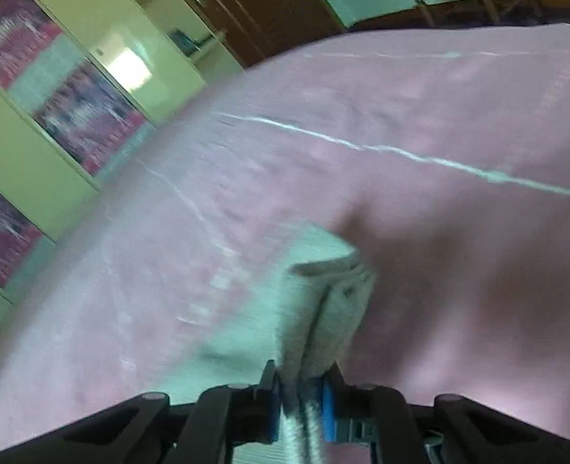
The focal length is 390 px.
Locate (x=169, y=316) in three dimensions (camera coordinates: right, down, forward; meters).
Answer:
(-0.096, 0.069, 0.312)

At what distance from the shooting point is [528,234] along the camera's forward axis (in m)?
0.157

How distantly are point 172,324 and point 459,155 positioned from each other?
244 mm

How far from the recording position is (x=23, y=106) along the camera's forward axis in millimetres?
1410

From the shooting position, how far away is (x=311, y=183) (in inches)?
12.09

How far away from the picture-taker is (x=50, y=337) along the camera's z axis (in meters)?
0.530

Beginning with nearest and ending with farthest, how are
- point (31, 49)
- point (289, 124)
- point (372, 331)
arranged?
point (372, 331) < point (289, 124) < point (31, 49)

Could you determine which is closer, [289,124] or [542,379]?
[542,379]

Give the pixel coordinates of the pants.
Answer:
[327, 299]

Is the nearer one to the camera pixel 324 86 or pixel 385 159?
pixel 385 159

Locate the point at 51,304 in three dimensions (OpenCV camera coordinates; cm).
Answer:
(-45.0, 12.7, 65.2)

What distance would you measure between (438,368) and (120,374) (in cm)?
26.7

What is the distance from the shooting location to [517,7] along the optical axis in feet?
4.327

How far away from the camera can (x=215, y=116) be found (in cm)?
69.1

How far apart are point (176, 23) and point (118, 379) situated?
7.031ft

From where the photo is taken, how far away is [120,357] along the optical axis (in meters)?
0.323

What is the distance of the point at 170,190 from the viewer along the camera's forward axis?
560mm

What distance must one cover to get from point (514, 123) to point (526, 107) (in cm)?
1.9
